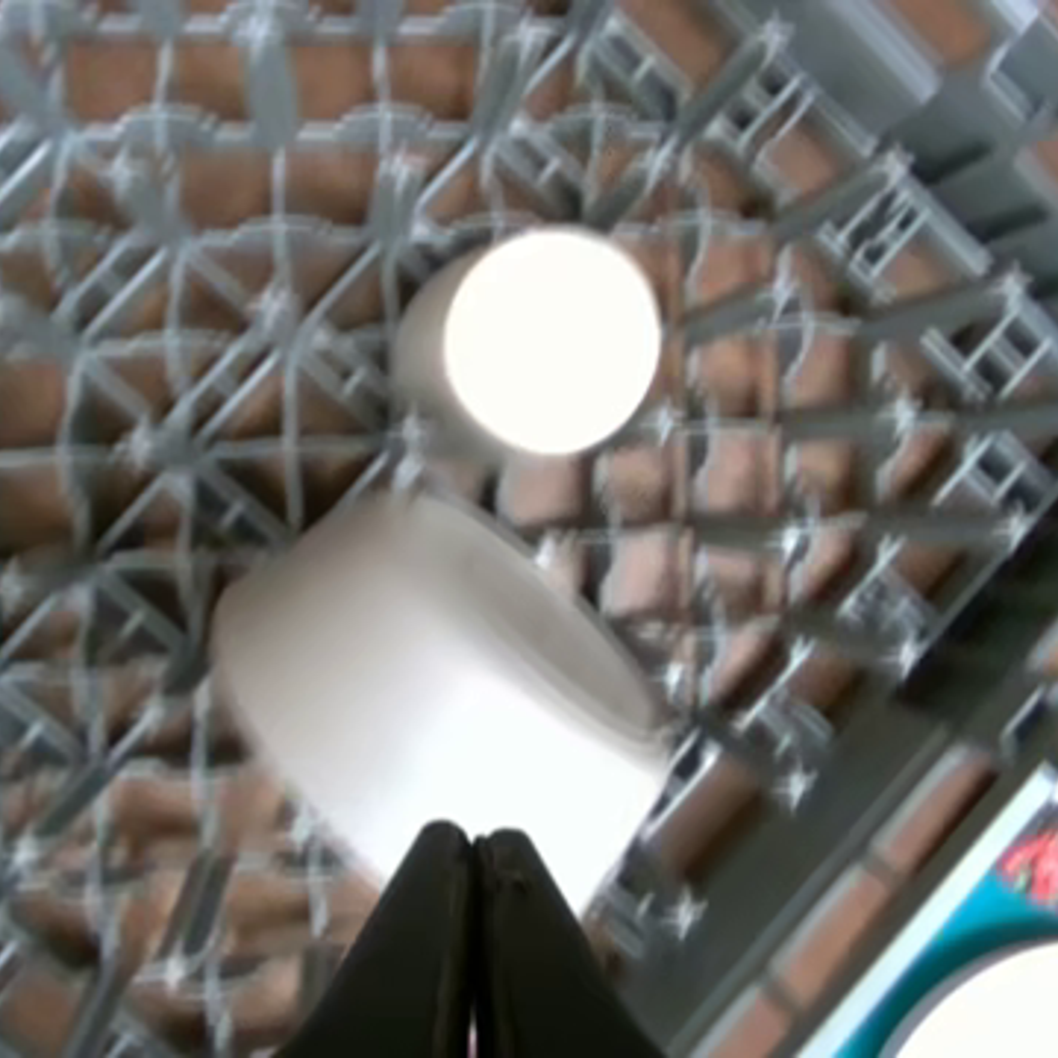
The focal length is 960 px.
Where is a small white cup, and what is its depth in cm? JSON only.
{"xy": [436, 695], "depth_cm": 18.9}
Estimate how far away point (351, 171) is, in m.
0.348
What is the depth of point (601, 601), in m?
0.367
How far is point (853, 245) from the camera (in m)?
0.362
